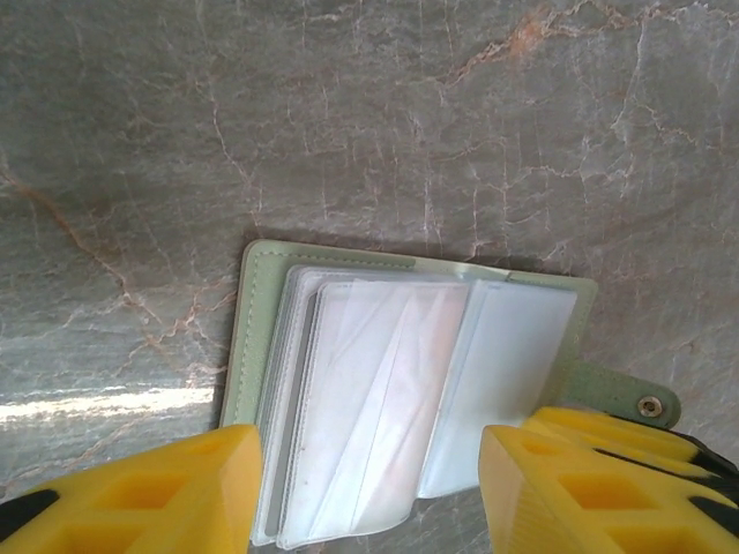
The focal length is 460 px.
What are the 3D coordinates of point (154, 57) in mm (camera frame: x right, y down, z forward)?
(-49, -51, 104)

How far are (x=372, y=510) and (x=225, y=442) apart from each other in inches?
4.42

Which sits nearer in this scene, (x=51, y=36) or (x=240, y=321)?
(x=51, y=36)

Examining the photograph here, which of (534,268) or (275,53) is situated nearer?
(275,53)

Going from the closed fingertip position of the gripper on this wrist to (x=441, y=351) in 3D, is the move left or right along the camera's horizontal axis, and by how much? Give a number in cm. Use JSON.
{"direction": "right", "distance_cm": 2.7}

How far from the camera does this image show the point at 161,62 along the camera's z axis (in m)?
0.10

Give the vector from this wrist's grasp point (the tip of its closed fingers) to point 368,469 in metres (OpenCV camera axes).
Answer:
(0.001, 0.036, 0.074)

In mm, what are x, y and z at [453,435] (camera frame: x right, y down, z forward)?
(37, 65, 186)

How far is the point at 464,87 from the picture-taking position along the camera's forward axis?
0.15 m

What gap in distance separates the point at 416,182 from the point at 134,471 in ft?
0.37

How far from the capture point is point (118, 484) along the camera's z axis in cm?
6.8

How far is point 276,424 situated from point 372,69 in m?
0.11

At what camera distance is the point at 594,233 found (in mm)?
201

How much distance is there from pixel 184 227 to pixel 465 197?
9.4 centimetres

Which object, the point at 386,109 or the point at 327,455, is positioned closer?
the point at 386,109

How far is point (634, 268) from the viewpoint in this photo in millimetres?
225

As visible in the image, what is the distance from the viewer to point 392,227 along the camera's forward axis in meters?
0.15

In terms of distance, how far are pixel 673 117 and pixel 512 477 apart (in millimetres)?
201

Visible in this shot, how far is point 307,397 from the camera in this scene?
14.6cm

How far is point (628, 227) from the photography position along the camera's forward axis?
0.21 m

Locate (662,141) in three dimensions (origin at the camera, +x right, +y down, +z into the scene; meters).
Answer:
(0.135, -0.062, 0.204)

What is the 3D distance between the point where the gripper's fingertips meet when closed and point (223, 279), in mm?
64

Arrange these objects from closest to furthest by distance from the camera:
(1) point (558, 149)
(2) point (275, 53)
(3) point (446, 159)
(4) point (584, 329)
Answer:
(2) point (275, 53), (3) point (446, 159), (1) point (558, 149), (4) point (584, 329)

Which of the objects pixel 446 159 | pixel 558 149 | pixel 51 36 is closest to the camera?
pixel 51 36

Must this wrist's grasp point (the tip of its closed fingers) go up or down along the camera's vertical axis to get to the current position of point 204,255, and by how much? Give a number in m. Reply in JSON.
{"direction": "up", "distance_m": 0.041}

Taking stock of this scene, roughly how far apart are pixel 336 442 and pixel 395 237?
0.07 metres

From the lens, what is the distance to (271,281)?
0.442 feet
